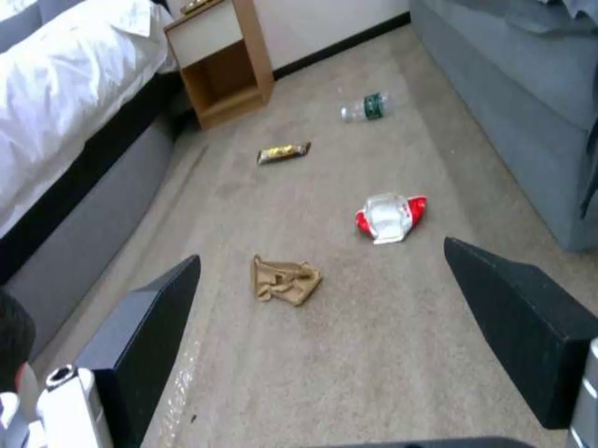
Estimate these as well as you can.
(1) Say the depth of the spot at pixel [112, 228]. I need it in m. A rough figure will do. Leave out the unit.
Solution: 1.10
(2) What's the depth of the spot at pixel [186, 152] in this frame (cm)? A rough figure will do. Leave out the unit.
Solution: 158
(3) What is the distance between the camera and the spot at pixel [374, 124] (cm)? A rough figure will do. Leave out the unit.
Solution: 105
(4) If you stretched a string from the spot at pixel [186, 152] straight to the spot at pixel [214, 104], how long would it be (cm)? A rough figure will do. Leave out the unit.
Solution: 31
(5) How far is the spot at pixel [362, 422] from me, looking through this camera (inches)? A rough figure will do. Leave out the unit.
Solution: 18
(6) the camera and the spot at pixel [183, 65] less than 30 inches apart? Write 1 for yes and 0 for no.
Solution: 0
